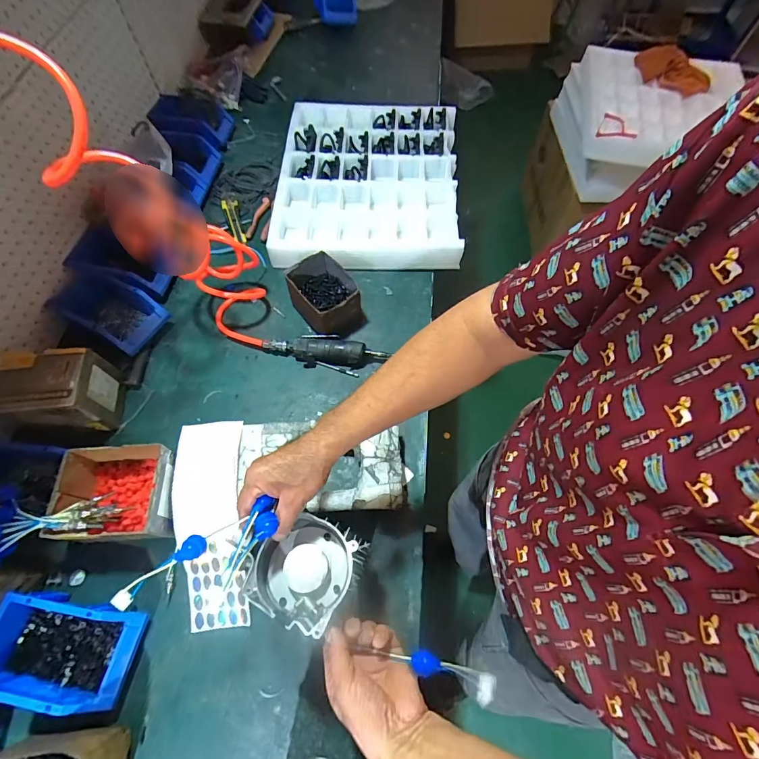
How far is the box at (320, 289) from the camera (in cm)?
80.7
